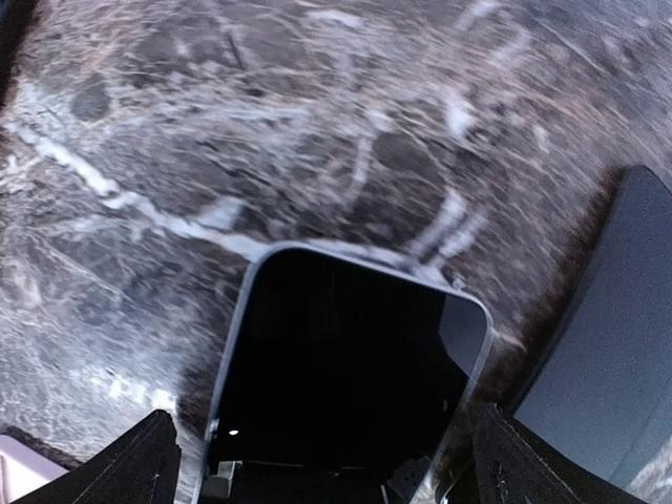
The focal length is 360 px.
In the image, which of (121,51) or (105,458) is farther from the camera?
(121,51)

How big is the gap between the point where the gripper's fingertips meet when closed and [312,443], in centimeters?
1.2

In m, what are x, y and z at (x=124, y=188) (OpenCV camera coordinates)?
(-0.059, -0.019, 0.094)

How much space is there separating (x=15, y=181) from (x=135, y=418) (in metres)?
0.092

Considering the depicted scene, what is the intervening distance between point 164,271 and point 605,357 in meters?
0.155

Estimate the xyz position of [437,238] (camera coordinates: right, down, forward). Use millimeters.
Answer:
(32, -4, 100)

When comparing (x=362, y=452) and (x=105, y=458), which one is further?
(x=362, y=452)

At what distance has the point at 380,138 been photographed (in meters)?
0.096

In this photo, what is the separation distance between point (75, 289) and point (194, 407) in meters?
0.054

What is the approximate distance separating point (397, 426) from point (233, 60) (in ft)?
0.399

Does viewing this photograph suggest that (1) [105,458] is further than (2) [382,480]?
No

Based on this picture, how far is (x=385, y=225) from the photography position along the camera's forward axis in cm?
9.8

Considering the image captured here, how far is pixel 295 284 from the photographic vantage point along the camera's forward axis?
0.317 ft

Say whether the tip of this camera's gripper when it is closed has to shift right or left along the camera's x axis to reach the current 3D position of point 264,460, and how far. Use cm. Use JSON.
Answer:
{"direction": "left", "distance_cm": 2.0}

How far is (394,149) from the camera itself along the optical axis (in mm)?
97

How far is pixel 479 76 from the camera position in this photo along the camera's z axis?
0.096 meters

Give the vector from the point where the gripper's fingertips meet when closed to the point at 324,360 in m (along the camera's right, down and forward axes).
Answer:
(-0.001, -0.021, 0.006)

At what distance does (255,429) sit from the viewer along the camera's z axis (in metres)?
0.101

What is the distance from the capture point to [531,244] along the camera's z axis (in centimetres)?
10.1

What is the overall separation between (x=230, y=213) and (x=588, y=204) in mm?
118

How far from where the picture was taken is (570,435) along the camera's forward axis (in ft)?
0.342

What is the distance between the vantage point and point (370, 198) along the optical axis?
0.098 m

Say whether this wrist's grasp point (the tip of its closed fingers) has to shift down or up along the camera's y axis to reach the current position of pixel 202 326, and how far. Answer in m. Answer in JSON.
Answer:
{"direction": "up", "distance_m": 0.031}

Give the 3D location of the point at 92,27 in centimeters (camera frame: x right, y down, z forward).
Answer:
(-7.9, -7.6, 8.8)

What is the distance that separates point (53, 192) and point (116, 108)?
3.4 cm
